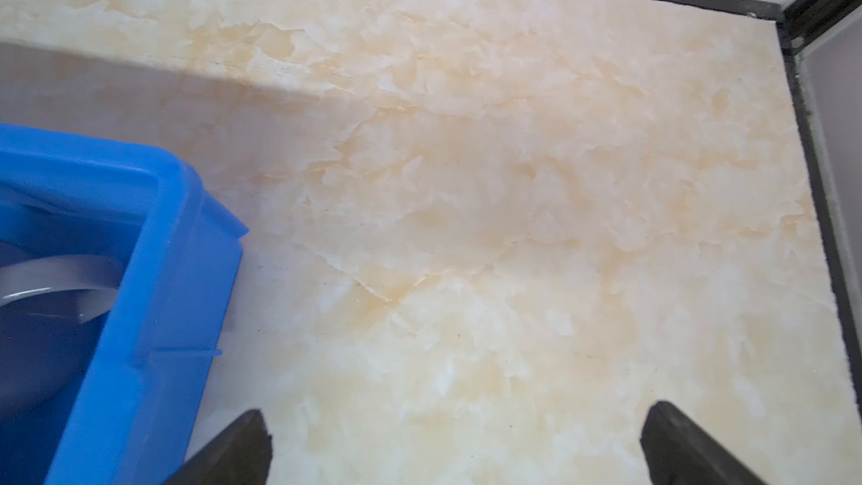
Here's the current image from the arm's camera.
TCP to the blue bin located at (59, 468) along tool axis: 1.5 centimeters
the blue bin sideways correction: left by 12.6 centimeters
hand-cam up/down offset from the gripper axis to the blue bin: down by 3.9 centimeters
